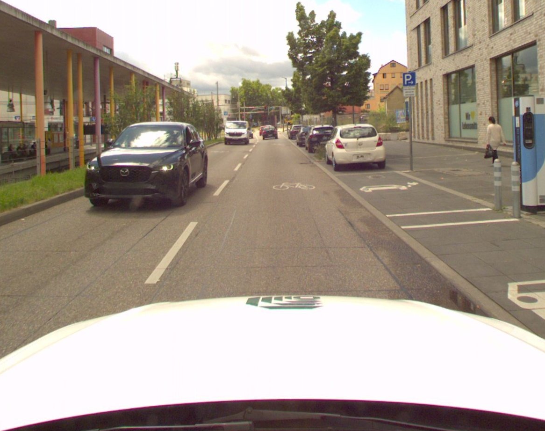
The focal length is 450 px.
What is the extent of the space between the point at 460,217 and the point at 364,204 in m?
1.99

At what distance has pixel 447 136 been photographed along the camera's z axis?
74.1 feet

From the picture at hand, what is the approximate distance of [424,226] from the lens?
674 centimetres

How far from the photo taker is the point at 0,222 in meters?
7.27

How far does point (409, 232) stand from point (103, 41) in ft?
224

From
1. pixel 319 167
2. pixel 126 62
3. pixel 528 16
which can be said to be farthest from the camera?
pixel 126 62

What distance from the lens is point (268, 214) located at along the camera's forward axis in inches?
319

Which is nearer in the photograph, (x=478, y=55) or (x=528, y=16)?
(x=528, y=16)

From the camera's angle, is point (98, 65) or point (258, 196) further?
point (98, 65)

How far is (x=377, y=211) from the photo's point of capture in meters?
8.02

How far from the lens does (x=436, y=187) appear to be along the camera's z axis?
33.3 feet

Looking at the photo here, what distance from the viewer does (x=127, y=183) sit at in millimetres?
8542

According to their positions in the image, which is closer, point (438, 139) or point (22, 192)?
point (22, 192)

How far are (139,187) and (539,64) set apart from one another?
39.1ft

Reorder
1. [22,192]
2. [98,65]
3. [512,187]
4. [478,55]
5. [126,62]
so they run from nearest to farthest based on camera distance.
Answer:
[512,187], [22,192], [478,55], [98,65], [126,62]

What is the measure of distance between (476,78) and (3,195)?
17.3 metres

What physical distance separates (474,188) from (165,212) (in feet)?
21.0

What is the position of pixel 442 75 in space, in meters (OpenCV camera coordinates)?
(8.67, -6.99, 22.12)

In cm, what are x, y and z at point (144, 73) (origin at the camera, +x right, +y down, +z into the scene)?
(-897, -977, 3051)

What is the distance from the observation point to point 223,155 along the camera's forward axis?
932 inches

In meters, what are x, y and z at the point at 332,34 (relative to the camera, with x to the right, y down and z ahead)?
(2.50, -7.43, 17.96)

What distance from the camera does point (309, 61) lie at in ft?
65.1

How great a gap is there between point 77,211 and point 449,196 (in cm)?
711
